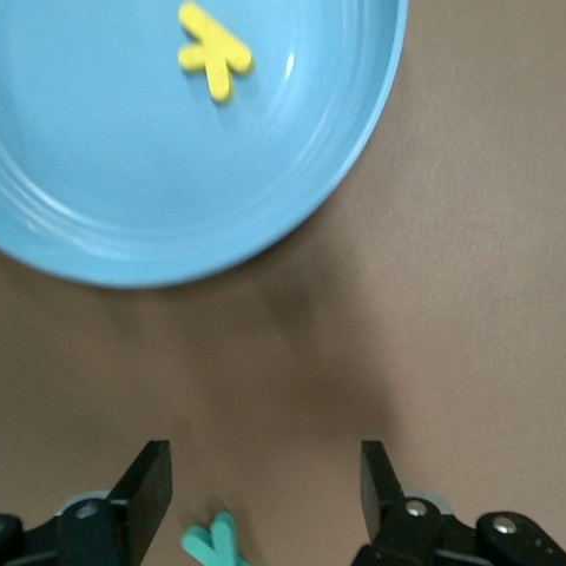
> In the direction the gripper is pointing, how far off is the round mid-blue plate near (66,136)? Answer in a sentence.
Ignoring sideways offset, the round mid-blue plate near (66,136) is ahead of the fingertips along the gripper's pointing direction by 30 millimetres.
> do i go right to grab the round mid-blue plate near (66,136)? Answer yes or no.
No.
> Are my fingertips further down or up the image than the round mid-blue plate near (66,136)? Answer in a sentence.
In the image, the fingertips appear further down.
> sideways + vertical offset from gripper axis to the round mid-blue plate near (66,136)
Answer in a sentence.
To line the gripper up with the round mid-blue plate near (66,136) in its own frame, it should move 82 millimetres to the left and 122 millimetres up.
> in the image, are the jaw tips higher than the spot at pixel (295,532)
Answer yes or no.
Yes.
